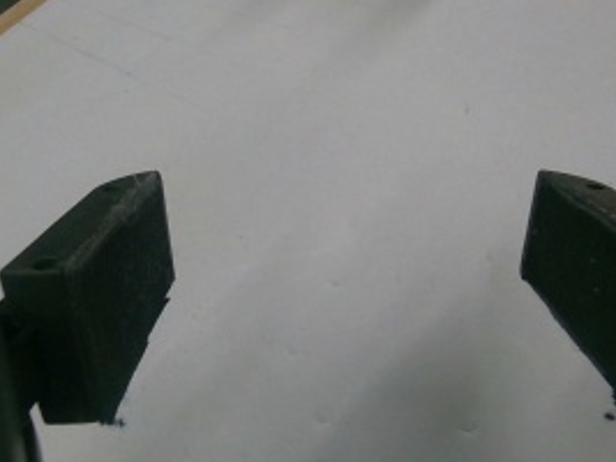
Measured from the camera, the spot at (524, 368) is twelve centimetres away.
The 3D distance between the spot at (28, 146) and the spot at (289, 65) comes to fourteen centimetres.
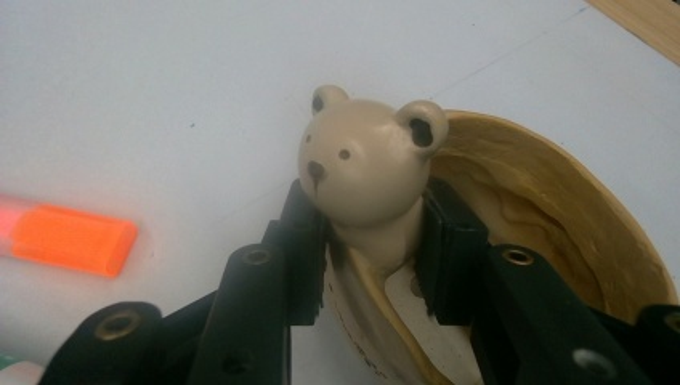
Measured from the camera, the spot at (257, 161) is eighteen centimetres away.
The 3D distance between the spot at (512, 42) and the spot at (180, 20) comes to twenty-one centimetres.
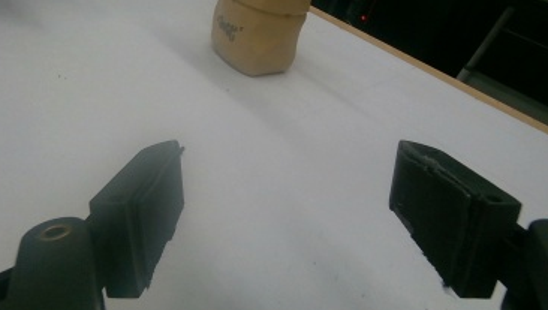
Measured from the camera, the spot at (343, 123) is twenty-seven centimetres away.
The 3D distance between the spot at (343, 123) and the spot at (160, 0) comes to twenty-seven centimetres.
